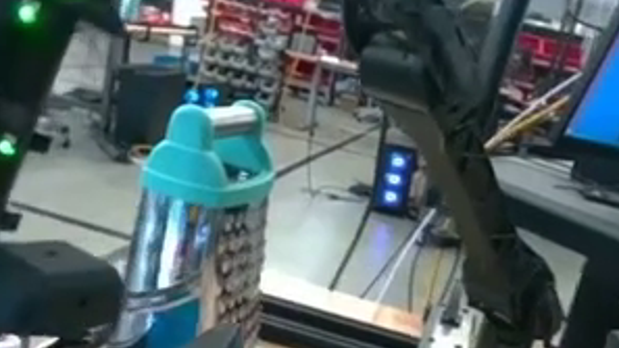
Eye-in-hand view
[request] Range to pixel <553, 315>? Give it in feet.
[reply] About 2.1 feet.
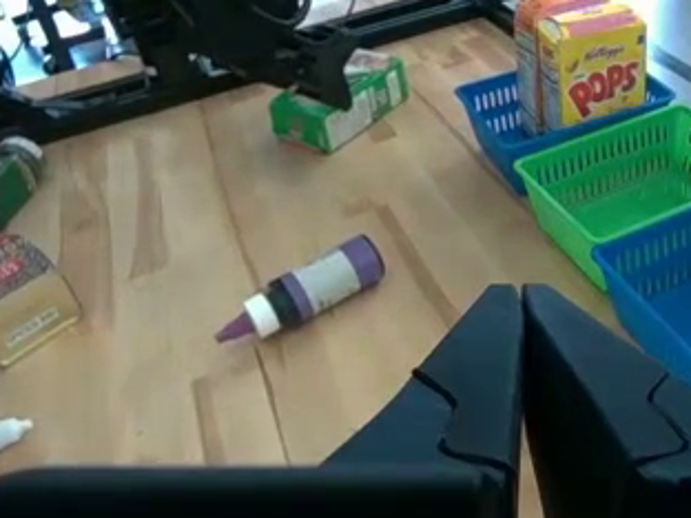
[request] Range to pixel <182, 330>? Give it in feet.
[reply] About 1.7 feet.
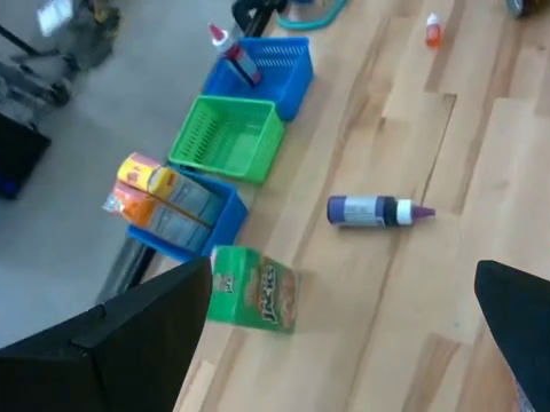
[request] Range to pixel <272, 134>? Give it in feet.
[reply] About 1.7 feet.
